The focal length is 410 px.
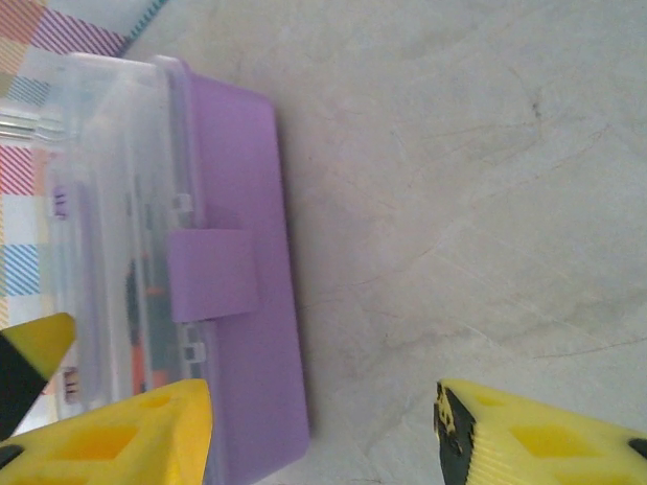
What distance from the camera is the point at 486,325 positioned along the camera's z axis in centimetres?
19.7

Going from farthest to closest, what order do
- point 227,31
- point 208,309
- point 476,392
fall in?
point 227,31
point 208,309
point 476,392

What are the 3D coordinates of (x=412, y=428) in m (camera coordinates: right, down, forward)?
(0.049, 0.102, 0.225)

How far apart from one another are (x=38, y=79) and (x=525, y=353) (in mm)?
697

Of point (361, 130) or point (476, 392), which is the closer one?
point (476, 392)

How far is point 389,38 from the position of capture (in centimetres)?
23.2

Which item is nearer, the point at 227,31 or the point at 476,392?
the point at 476,392

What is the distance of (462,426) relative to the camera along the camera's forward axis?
7.6 centimetres

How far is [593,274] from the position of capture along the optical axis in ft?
0.55

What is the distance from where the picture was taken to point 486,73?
7.67 inches

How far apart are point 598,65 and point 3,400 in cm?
30.4

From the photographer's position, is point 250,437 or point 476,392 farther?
point 250,437

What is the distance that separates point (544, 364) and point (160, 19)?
0.46 m

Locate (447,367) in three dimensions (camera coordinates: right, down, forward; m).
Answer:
(0.063, 0.064, 0.210)

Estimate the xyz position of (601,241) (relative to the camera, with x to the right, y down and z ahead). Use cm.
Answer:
(11.1, 0.0, 16.5)

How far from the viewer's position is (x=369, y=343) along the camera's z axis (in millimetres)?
244

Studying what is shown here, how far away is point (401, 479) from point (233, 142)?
21.6 cm

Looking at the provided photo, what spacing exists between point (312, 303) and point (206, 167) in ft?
0.37

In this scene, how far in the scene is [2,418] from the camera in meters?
0.19

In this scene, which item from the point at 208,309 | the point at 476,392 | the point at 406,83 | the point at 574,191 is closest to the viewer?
the point at 476,392

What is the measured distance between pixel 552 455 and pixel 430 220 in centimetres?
15.4

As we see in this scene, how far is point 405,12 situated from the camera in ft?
0.74

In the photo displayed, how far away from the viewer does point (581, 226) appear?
6.65 inches
